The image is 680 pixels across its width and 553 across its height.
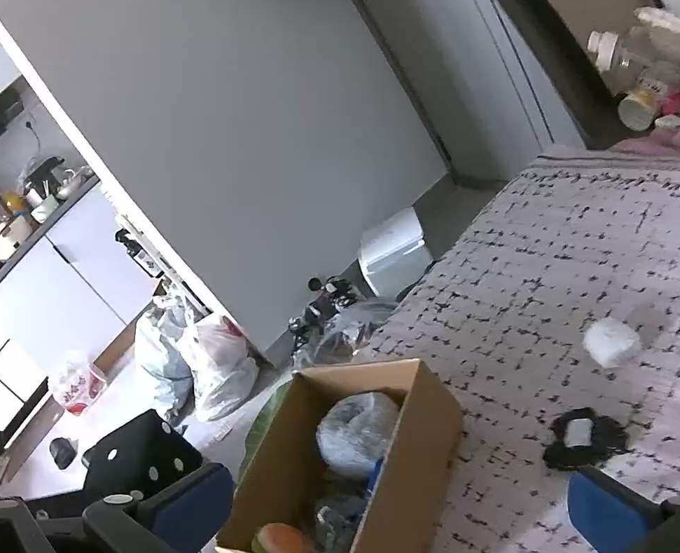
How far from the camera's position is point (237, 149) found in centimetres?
144.0

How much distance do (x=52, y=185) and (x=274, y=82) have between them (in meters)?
1.51

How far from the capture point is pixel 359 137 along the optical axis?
5.352ft

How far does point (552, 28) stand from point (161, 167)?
3.357 feet

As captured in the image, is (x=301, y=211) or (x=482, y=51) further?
(x=301, y=211)

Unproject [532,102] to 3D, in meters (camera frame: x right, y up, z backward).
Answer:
(0.514, 0.493, -1.323)

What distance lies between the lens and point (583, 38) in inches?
28.28

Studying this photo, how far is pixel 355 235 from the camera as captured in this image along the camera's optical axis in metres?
1.68

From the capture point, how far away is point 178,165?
1365 millimetres

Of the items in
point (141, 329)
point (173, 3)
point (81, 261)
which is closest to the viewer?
point (173, 3)

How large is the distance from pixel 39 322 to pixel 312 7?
1.90 metres

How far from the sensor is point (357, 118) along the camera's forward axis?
1.62 m

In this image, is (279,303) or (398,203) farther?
(398,203)

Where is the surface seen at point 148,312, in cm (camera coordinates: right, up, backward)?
(-66.8, -10.9, -174.1)

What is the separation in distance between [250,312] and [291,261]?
19.6cm

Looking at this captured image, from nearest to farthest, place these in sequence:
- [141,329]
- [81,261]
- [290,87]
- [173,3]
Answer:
[173,3] < [290,87] < [141,329] < [81,261]

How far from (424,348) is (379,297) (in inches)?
35.14

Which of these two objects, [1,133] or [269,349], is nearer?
[269,349]

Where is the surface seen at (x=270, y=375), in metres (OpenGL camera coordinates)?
(-0.216, -0.299, -1.583)

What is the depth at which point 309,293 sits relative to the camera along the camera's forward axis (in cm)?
163.2

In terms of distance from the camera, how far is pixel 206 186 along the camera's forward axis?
1.42 m

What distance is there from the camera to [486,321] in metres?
0.56

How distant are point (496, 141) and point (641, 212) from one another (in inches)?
43.31
